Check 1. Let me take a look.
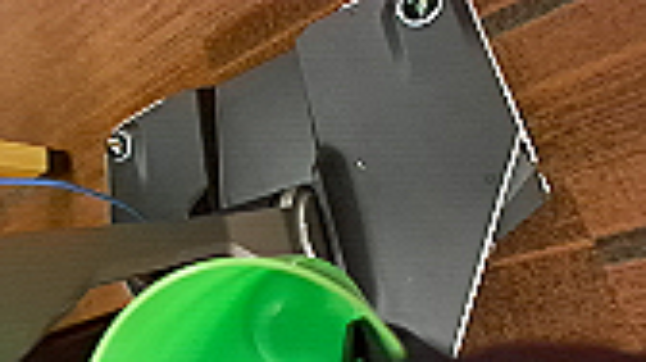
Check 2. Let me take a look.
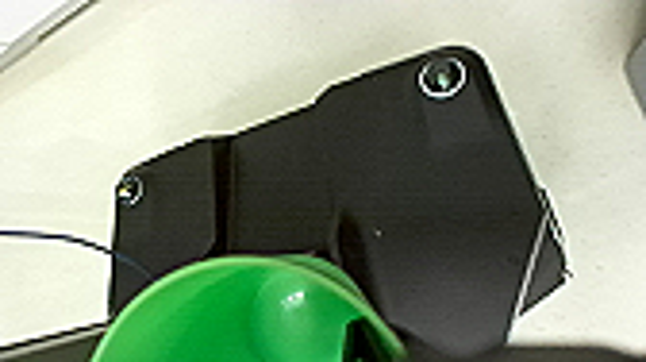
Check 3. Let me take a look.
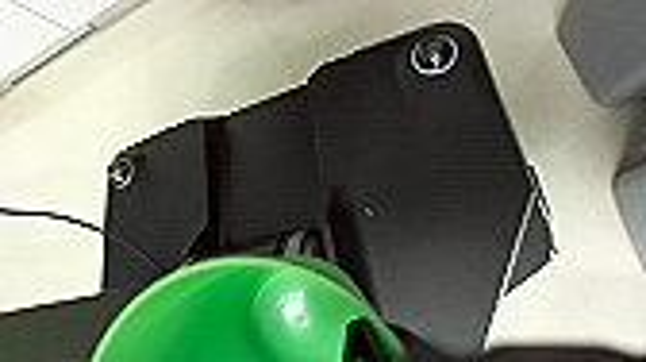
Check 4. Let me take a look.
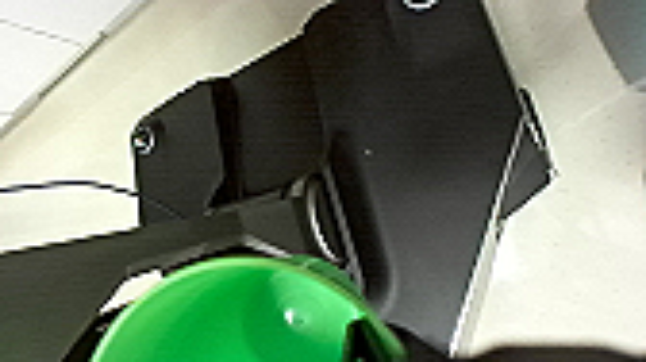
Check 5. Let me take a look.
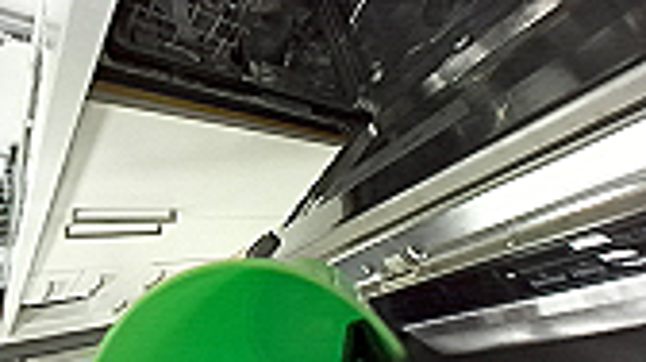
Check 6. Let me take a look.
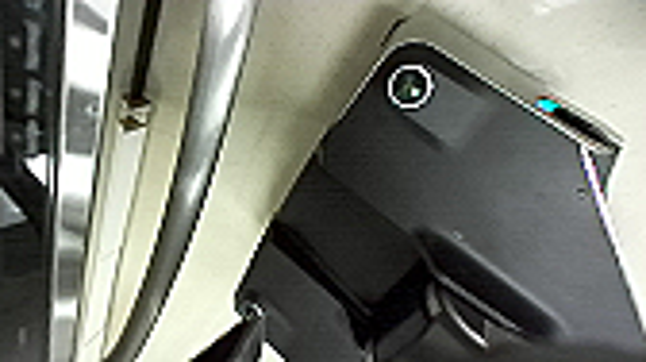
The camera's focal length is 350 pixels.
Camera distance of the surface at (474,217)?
~45.5 cm
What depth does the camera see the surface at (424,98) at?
~42.7 cm
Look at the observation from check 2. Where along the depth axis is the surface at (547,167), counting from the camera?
~61.6 cm
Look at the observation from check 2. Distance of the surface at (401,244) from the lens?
~40.3 cm
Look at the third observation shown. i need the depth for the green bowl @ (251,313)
~16.7 cm
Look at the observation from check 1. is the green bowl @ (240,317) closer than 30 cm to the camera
Yes
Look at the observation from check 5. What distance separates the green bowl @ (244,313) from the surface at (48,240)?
~103.7 cm
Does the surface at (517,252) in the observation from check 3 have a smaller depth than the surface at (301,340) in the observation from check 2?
No
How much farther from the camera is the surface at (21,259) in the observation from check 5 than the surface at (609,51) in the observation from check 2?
28.6 cm
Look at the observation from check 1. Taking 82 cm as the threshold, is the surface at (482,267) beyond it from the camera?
No
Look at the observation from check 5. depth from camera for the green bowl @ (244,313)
~13.9 cm
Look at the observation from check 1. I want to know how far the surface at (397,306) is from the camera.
~39.3 cm
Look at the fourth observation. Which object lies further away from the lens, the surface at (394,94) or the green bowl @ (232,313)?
The surface at (394,94)
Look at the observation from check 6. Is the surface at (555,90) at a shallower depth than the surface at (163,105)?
Yes
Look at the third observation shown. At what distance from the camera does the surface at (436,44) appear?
~42.6 cm
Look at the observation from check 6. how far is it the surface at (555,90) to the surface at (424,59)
~35.3 cm
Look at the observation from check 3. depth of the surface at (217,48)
~91.2 cm
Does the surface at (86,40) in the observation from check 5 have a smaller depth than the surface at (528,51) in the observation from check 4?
Yes
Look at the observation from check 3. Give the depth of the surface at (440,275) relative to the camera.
~37.8 cm
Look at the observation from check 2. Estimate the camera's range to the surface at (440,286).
~38.0 cm
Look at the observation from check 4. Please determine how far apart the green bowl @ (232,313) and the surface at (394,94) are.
~34.7 cm
